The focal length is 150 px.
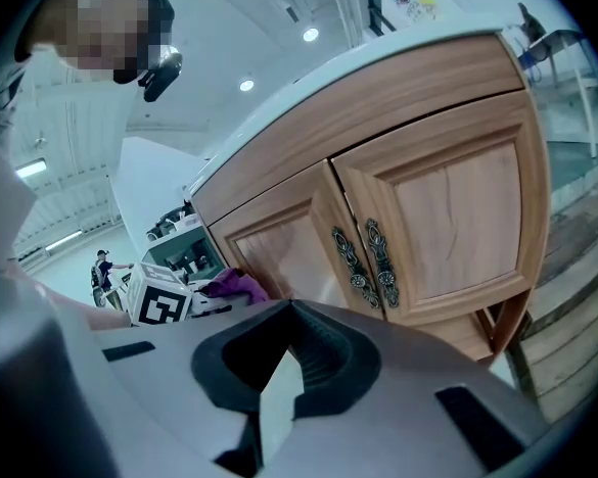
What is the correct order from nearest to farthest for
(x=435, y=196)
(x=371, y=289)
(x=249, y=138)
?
(x=435, y=196), (x=249, y=138), (x=371, y=289)

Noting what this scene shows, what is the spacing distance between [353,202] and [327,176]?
0.042 m

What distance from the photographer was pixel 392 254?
0.176 meters

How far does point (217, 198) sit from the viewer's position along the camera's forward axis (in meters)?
0.247

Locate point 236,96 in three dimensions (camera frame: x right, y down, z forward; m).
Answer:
(-2.091, -4.796, 3.747)

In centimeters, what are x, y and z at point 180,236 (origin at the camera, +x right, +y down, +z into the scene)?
(-69.9, -0.4, 77.5)

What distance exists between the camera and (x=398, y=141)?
12.1 cm

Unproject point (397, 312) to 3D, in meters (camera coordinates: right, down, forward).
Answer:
(0.152, 0.115, 0.209)

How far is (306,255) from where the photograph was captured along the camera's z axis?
0.238 meters

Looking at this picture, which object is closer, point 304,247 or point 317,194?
point 317,194

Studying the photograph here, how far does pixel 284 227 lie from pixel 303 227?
1.19 inches

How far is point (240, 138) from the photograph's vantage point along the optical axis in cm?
18.1

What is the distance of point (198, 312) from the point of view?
0.617 feet

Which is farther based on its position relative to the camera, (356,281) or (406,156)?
(356,281)

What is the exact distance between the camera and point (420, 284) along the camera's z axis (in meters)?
0.184

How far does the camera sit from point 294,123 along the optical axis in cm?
15.0

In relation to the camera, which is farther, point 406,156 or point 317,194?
point 317,194

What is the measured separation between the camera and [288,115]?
148 millimetres

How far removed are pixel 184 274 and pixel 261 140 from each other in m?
0.236

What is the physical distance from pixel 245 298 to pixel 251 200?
7.00 inches

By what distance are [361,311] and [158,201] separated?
3634mm

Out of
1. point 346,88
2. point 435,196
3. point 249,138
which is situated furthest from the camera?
point 249,138

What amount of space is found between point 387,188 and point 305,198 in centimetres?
9.8
